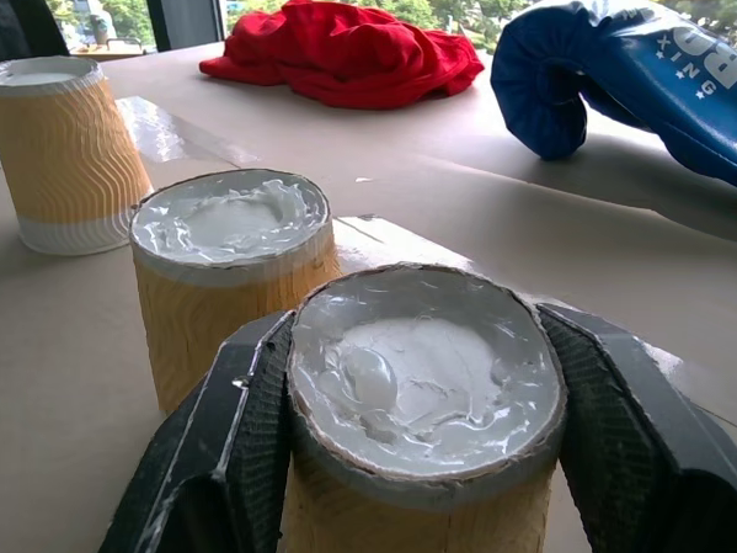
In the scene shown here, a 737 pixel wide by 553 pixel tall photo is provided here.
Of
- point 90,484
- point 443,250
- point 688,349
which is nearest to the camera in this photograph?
point 90,484

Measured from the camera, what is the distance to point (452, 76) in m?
0.46

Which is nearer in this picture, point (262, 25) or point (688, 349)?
point (688, 349)

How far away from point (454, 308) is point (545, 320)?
18 millimetres

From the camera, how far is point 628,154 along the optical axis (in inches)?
13.63

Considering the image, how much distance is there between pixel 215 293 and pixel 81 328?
12.0cm

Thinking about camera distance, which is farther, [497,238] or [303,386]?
[497,238]

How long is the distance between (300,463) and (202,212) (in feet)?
0.26

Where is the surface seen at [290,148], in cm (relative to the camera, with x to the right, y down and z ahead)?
(-5.8, -9.7, 36.7)

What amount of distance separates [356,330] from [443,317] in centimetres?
1.8

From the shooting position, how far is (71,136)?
22.8 centimetres

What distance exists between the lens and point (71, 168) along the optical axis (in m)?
0.23

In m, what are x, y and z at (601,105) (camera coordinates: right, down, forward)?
(0.163, -0.120, 0.340)

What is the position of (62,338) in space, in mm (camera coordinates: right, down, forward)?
(-126, 25, 200)

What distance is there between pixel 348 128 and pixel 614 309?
0.874 feet

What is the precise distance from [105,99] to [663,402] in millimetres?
263

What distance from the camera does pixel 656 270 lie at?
22.8 centimetres

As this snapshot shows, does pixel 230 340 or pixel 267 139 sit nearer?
pixel 230 340

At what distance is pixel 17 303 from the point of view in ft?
0.72

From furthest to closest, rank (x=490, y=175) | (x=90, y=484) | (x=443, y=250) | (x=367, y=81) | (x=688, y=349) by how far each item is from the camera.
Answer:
1. (x=367, y=81)
2. (x=490, y=175)
3. (x=443, y=250)
4. (x=688, y=349)
5. (x=90, y=484)

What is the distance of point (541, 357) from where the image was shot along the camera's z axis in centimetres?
8.7

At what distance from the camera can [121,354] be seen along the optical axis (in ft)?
0.63

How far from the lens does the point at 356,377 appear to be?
0.09 m
